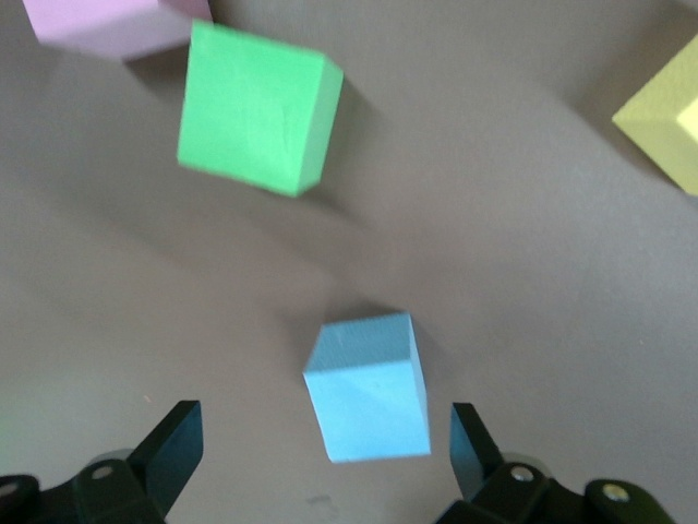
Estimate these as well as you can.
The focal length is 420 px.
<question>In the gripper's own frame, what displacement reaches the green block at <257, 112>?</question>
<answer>left by 3.2cm, up by 12.8cm and forward by 3.5cm</answer>
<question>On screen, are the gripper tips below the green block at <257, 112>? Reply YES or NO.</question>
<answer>YES</answer>
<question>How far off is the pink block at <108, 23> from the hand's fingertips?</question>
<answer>about 19.7cm</answer>
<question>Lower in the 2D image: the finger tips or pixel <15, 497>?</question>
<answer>pixel <15, 497></answer>
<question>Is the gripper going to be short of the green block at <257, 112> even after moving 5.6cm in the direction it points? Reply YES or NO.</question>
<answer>NO</answer>
